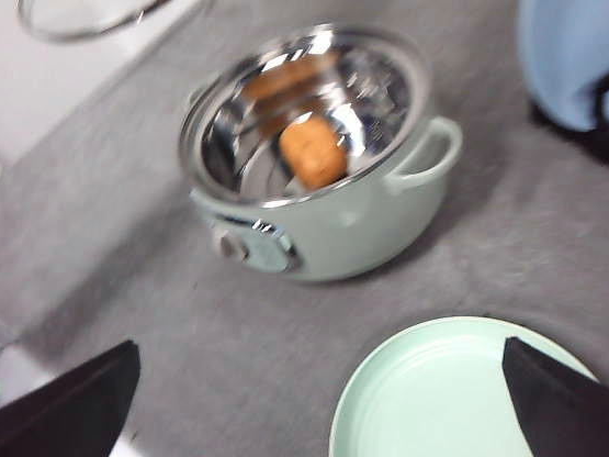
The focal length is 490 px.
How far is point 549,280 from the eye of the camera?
1.361 ft

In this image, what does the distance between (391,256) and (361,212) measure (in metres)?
0.07

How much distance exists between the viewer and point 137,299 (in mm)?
556

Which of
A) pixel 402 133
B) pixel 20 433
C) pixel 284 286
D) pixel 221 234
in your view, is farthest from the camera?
pixel 284 286

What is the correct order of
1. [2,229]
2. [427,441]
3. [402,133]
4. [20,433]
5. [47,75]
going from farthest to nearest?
[47,75] > [2,229] > [402,133] > [427,441] > [20,433]

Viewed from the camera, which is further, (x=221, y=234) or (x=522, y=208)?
(x=522, y=208)

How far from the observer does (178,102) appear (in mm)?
778

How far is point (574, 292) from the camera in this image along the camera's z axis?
401 mm

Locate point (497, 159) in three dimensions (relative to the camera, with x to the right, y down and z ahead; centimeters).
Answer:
(20.0, -7.1, 51.0)

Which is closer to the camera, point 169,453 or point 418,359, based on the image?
point 418,359

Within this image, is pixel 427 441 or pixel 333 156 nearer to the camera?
pixel 427 441

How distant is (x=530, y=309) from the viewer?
0.41m

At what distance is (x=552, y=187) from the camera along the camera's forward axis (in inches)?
18.44

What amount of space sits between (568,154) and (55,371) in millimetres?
570

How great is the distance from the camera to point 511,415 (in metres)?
0.35

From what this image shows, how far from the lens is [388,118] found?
48.4cm

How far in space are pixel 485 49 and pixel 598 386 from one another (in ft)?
2.03

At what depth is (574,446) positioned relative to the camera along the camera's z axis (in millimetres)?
83

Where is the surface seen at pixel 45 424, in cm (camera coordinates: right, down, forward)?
(-4.1, 3.1, 8.0)

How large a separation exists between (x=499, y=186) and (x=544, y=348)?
0.18m

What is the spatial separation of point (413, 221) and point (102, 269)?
383 millimetres

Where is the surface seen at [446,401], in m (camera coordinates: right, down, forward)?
(0.108, 0.132, 0.375)

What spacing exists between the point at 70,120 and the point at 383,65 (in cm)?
60.4
